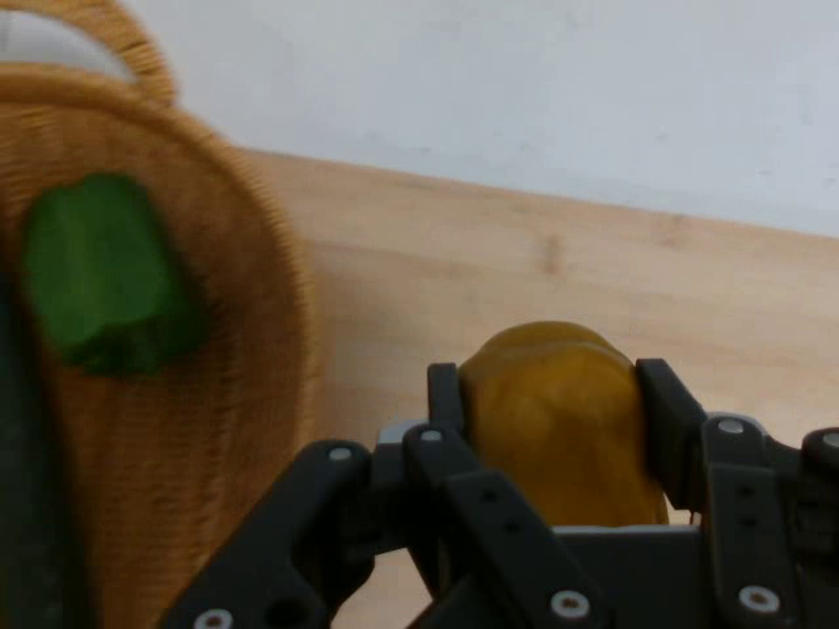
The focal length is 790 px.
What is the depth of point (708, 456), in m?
0.13
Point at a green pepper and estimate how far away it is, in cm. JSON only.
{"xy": [105, 275], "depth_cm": 33.8}
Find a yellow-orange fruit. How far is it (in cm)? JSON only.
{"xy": [564, 426], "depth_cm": 17.1}
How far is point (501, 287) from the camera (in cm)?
39.1
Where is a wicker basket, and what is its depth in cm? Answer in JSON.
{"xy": [249, 393], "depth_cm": 37.7}
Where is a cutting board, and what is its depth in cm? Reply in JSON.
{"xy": [525, 275], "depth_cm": 39.3}
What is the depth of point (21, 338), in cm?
34.4
